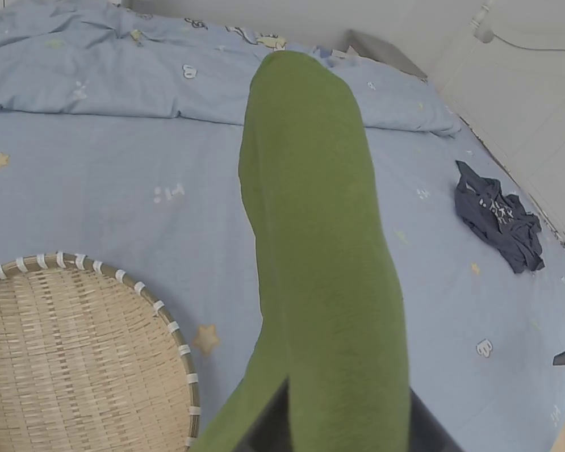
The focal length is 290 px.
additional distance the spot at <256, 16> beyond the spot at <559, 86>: 55.3 cm
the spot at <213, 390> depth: 32.9 cm
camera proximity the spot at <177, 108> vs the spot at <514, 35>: The spot at <177, 108>
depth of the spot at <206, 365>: 34.3 cm
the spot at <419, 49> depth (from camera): 148.2 cm
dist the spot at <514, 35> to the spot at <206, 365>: 165.7 cm
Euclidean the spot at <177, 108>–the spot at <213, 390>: 50.1 cm
